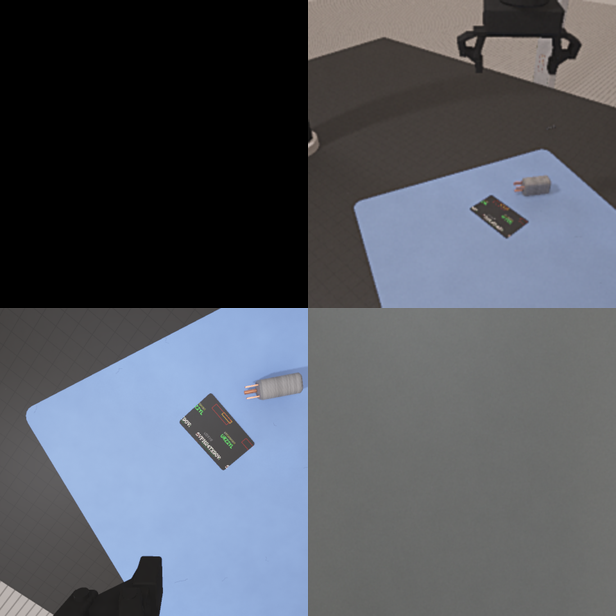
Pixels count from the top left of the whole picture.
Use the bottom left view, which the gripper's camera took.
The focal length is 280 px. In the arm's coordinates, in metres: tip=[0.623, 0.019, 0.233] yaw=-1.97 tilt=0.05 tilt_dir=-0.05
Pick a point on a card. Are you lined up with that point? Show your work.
Card: at (217, 432)
Spot straight below the gripper: (218, 447)
Gap right in the picture ≈ -0.002 m
Gap up in the picture ≈ 0.020 m
Picture right, in the arm's axes = (cos(yaw), sin(yaw)) = (cos(-1.97), sin(-1.97)) = (-0.389, -0.921)
Picture up, in the arm's axes = (-sin(yaw), cos(yaw)) = (0.921, -0.389)
Move = gap right × picture right + gap up × picture up = -0.002 × (-0.389, -0.921) + 0.020 × (0.921, -0.389) = (0.019, -0.006) m
New position = tip + move = (0.623, 0.019) + (0.019, -0.006) = (0.642, 0.013) m
Distance to move = √(0.019² + (-0.006)²) = 0.01992 m
Lined up (within 0.02 m)? 0.01992 < 0.02, so yes
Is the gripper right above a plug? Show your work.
Plug: at (277, 386)
Spot straight below the gripper: (218, 447)
Gap right in the picture ≈ 0.060 m
Gap up in the picture ≈ 0.075 m
Picture right, in the arm's axes = (cos(yaw), sin(yaw)) = (cos(-1.97), sin(-1.97)) = (-0.389, -0.921)
Picture up, in the arm's axes = (-sin(yaw), cos(yaw)) = (0.921, -0.389)
Move = gap right × picture right + gap up × picture up = 0.060 × (-0.389, -0.921) + 0.075 × (0.921, -0.389) = (0.046, -0.084) m
New position = tip + move = (0.623, 0.019) + (0.046, -0.084) = (0.669, -0.065) m
Distance to move = √(0.046² + (-0.084)²) = 0.096 m
Lined up (within 0.02 m)? 0.096 ≥ 0.02, so no
